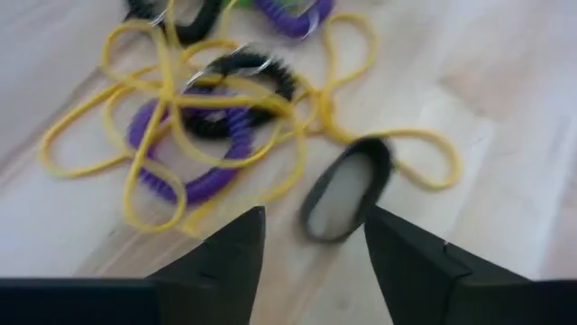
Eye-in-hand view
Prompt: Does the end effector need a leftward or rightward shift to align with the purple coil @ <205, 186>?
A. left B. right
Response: A

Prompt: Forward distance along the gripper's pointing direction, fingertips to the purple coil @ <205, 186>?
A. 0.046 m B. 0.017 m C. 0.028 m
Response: B

